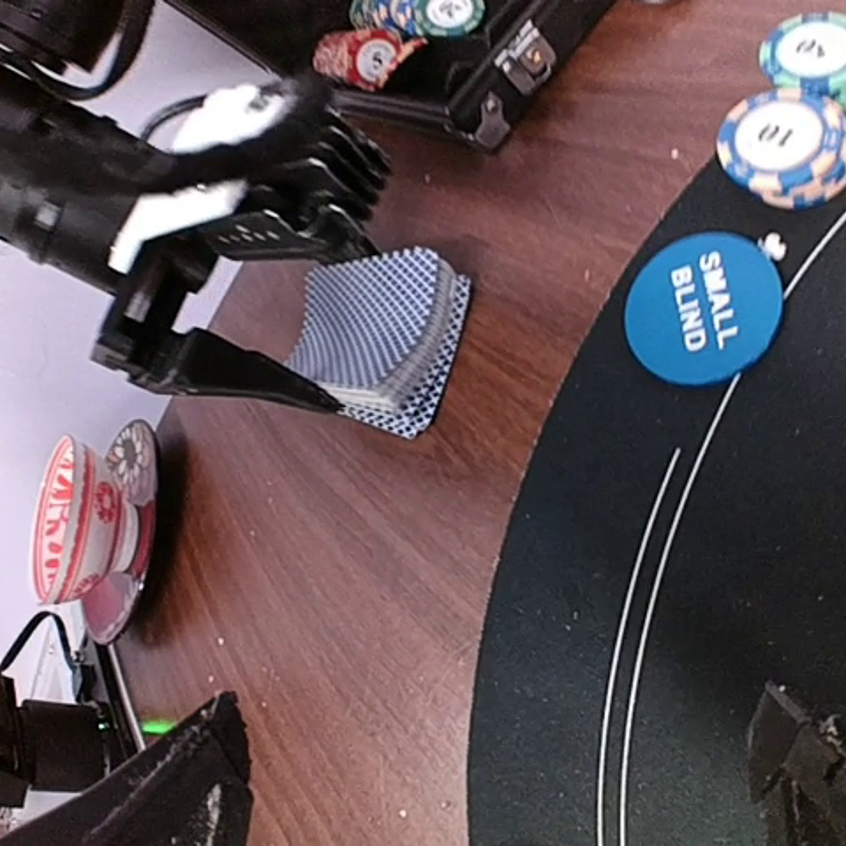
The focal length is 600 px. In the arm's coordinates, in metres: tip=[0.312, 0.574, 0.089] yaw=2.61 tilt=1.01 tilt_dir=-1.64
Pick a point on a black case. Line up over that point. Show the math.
Black case: at (469, 87)
Where the gripper would land: (652, 712)
Offset right in the image ~ -0.030 m
Offset up in the image ~ 0.232 m
Image right, in the arm's axes = (cos(yaw), sin(yaw)) = (cos(2.61), sin(2.61)) = (-0.862, 0.507)
Image up, in the arm's axes = (-sin(yaw), cos(yaw)) = (-0.507, -0.862)
Move = offset right * image right + offset up * image up = -0.030 * (-0.862, 0.507) + 0.232 * (-0.507, -0.862) = (-0.092, -0.215) m
New position = tip + move = (0.312, 0.574) + (-0.092, -0.215) = (0.220, 0.359) m
Distance to move = sqrt((-0.092)**2 + (-0.215)**2) = 0.234 m
Lined up before the move (within 0.02 m)? 0.234 >= 0.02, so no
